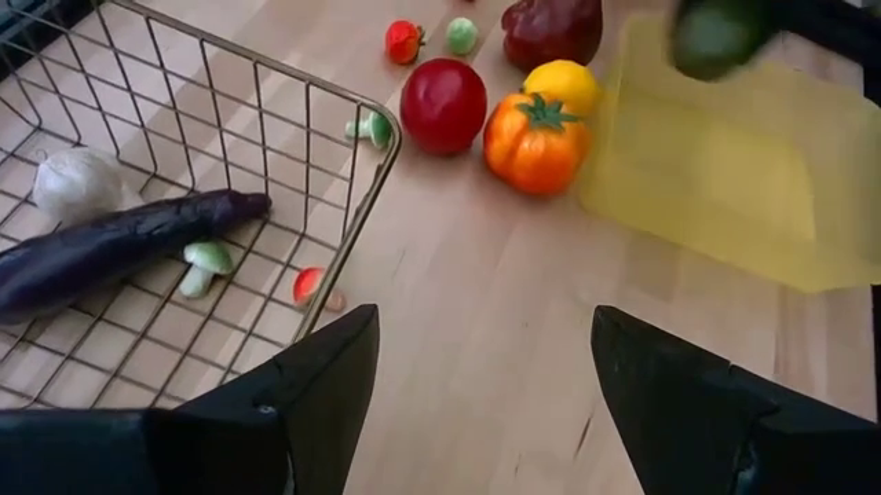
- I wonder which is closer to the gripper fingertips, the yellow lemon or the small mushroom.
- closer: the small mushroom
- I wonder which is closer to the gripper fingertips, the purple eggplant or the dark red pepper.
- closer: the purple eggplant
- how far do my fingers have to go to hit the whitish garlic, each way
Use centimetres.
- The move is 22.9 cm left, 0.5 cm up and 16.2 cm forward.
